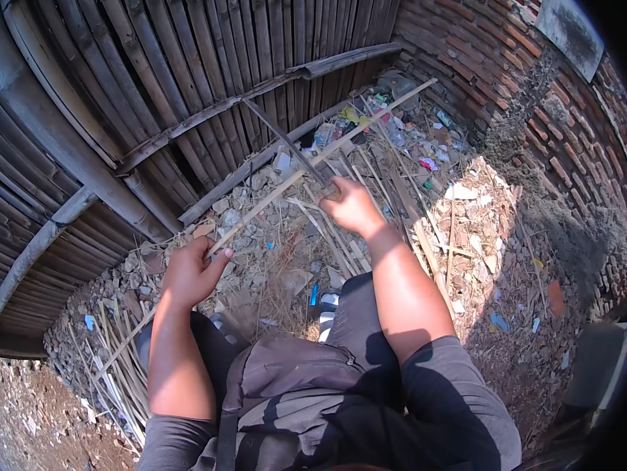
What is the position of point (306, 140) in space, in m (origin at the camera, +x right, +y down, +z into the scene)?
(-0.024, -0.412, 0.994)

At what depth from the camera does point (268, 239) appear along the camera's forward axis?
2.729 ft

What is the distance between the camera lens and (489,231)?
91.3cm

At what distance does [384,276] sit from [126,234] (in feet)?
2.565

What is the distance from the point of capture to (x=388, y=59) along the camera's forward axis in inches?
40.81

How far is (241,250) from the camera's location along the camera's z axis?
2.612 ft

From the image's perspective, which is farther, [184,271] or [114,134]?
[114,134]

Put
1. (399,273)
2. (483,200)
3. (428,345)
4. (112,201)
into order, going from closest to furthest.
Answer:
1. (428,345)
2. (399,273)
3. (112,201)
4. (483,200)

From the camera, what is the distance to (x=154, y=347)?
0.274m

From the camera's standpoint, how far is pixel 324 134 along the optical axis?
3.291ft

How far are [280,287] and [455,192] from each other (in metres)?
0.869

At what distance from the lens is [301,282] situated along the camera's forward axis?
80.3 cm

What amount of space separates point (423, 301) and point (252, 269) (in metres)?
0.581

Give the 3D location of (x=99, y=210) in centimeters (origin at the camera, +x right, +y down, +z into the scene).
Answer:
(-65.5, -7.7, 52.2)

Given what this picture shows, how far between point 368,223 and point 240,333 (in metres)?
0.548

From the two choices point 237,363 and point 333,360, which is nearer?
point 237,363

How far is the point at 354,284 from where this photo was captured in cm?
45.2

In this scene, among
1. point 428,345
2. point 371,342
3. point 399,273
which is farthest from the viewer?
point 371,342

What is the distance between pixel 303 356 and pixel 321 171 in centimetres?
73.3

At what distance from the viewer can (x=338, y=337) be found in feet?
1.430

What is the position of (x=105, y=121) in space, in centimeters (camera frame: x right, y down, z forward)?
(-47.9, -27.3, 35.7)

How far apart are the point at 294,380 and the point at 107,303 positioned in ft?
2.526

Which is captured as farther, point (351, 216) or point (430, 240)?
point (430, 240)
